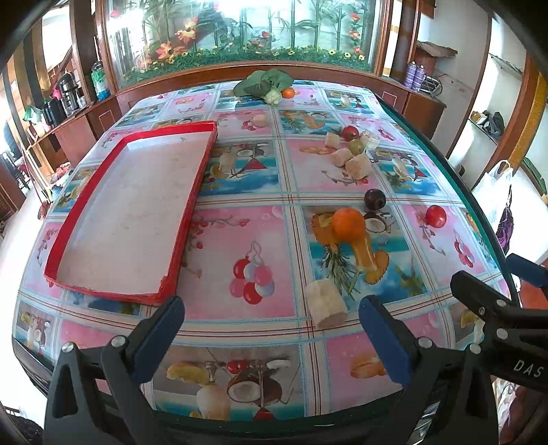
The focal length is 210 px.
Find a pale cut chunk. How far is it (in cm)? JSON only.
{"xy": [325, 303], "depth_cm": 14.6}
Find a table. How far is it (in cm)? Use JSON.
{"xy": [260, 260], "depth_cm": 19.5}
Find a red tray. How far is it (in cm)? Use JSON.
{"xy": [187, 212], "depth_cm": 19.3}
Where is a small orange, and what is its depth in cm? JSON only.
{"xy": [288, 92], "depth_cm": 43.4}
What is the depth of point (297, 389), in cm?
12.6
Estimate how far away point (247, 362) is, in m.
0.140
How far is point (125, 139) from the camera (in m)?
0.298
